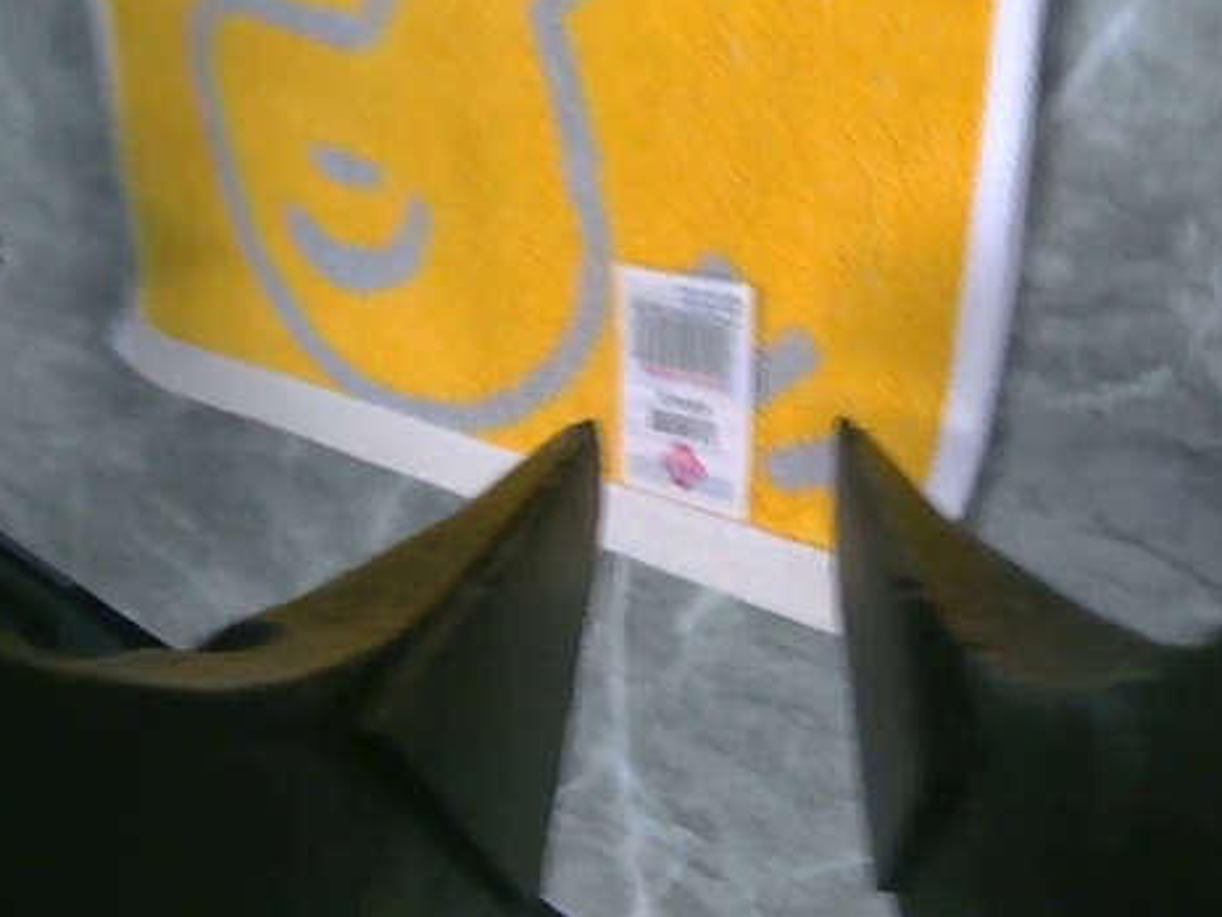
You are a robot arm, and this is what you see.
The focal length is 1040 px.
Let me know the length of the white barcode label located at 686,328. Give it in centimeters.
4.6 centimetres
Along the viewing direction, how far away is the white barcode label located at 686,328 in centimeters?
20.1 centimetres
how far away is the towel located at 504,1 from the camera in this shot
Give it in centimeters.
20.2 centimetres
